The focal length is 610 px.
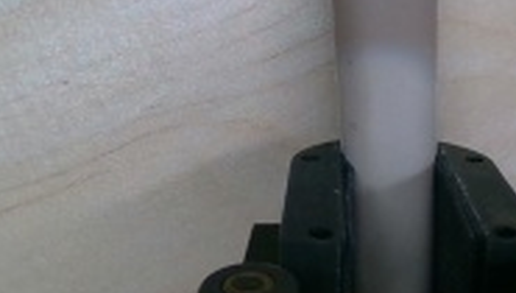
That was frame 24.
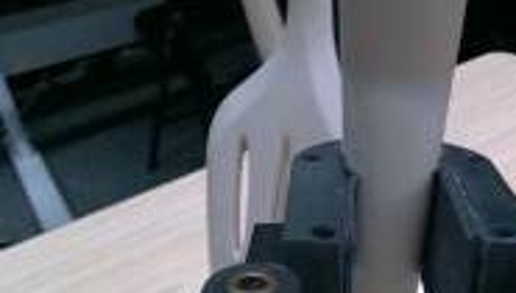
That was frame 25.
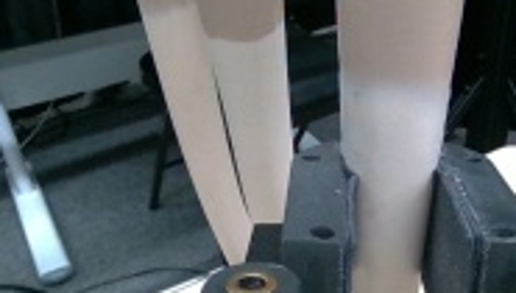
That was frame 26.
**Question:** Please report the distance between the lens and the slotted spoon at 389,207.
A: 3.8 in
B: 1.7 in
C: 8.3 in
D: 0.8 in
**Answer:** A

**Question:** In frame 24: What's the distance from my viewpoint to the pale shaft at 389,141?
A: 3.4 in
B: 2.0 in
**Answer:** A

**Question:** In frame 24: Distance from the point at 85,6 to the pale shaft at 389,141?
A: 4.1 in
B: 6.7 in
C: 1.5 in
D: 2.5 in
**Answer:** D

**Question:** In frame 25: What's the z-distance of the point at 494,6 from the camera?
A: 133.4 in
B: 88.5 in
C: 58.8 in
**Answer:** C

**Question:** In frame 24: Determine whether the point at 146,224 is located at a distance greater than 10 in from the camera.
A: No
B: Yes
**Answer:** A

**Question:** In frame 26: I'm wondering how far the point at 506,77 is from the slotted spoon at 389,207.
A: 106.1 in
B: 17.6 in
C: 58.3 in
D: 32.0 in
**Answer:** C

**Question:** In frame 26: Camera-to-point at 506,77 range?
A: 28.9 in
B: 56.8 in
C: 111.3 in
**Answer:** B

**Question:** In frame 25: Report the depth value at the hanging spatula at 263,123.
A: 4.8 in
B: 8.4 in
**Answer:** B

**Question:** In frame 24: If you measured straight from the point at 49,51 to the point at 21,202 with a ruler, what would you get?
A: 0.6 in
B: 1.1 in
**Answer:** B

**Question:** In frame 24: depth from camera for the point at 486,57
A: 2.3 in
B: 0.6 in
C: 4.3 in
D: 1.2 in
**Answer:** C

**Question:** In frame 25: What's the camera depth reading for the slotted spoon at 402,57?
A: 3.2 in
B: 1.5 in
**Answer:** A

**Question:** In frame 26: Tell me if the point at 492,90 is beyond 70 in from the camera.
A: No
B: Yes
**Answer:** A

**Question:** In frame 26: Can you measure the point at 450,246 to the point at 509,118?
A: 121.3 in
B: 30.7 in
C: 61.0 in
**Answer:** C

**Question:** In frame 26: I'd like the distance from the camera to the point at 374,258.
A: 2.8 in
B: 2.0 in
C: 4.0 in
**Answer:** C

